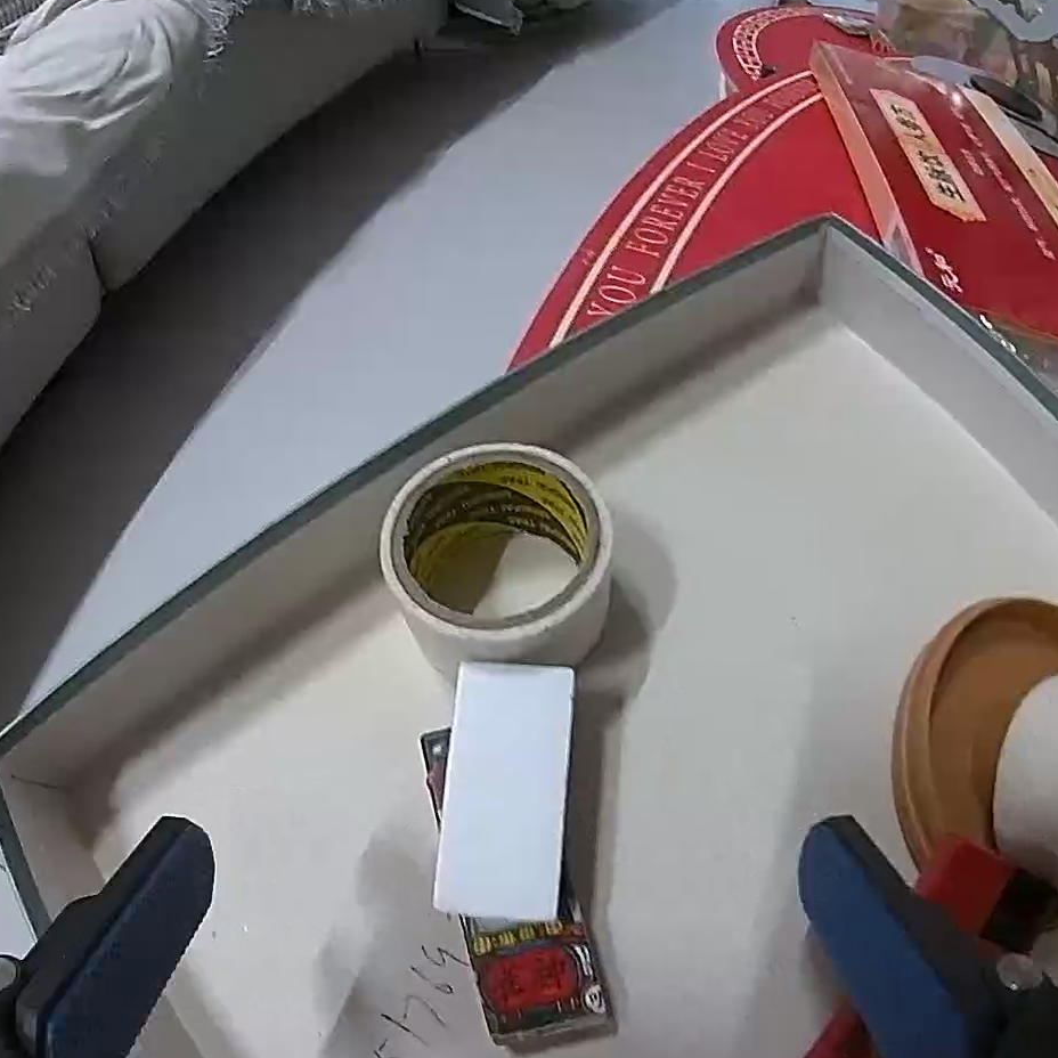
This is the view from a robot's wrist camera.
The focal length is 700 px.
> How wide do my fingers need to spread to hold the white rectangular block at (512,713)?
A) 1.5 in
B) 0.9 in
B) 0.9 in
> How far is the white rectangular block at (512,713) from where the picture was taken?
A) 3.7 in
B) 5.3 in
B) 5.3 in
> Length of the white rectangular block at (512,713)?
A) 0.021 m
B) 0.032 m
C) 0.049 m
C) 0.049 m
